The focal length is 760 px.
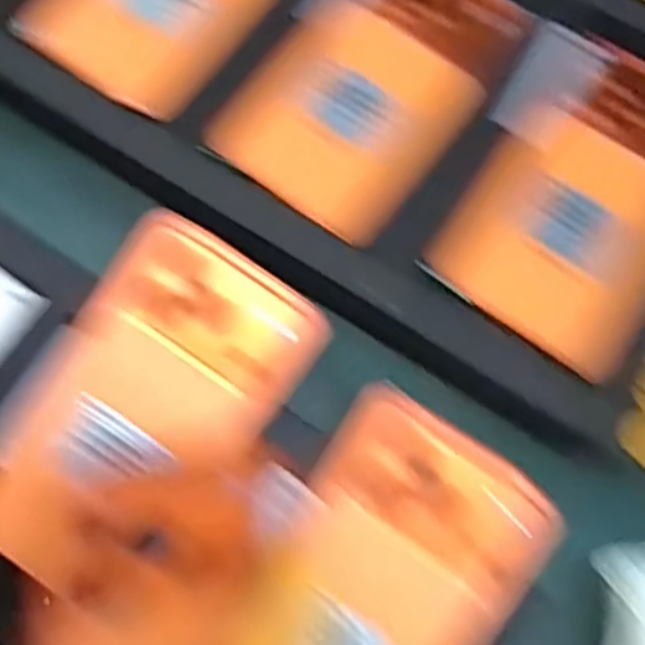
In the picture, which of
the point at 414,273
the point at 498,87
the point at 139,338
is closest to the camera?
the point at 139,338

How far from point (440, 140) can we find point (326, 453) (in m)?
0.165

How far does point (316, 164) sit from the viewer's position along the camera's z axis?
0.367 m

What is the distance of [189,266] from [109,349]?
0.166 ft

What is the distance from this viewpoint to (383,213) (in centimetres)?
36.7

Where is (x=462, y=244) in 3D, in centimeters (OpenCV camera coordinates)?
(6.3, -3.7, 36.6)

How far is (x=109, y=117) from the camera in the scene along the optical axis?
358 millimetres

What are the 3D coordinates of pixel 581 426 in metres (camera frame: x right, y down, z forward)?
(0.108, 0.043, 0.348)

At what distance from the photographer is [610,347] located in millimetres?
363

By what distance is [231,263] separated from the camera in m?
0.328

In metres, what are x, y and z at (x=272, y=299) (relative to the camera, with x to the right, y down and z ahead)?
(-0.023, -0.010, 0.328)

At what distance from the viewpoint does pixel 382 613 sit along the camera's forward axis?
0.326 meters

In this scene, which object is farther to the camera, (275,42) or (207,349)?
(275,42)

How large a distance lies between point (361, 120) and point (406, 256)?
73mm

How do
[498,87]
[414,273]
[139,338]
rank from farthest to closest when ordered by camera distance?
[498,87] > [414,273] > [139,338]

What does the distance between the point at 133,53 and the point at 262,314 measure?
0.509 feet

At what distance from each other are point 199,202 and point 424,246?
4.21 inches

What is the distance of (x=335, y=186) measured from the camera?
1.199 ft

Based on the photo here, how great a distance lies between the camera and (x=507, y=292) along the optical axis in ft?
1.189

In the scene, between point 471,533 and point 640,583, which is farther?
point 640,583

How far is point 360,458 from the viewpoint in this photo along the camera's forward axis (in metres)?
0.326

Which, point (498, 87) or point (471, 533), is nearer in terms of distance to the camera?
point (471, 533)
